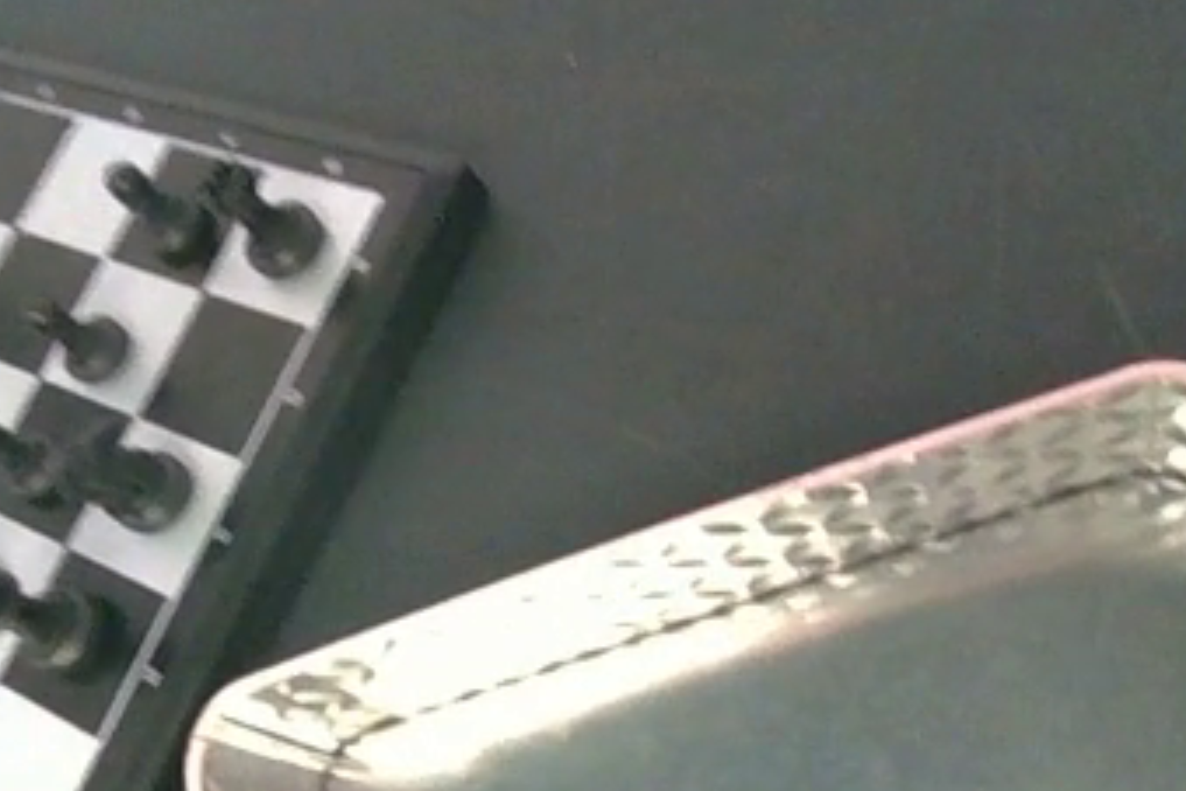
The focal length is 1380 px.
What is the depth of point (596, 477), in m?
0.270
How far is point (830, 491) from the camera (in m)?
0.207
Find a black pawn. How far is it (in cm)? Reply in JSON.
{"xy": [96, 344], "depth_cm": 29.9}
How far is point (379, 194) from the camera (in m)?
0.292
